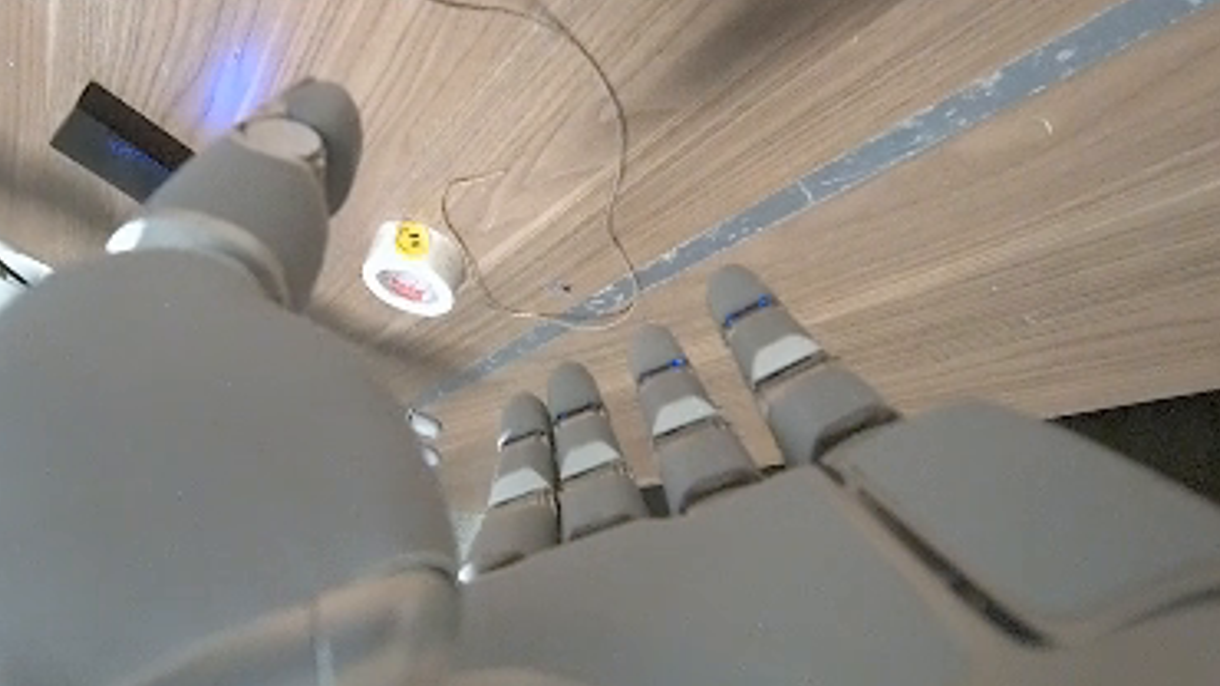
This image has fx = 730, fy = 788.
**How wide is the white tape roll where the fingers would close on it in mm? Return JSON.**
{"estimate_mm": 65}

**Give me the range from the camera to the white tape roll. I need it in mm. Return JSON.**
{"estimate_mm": 477}

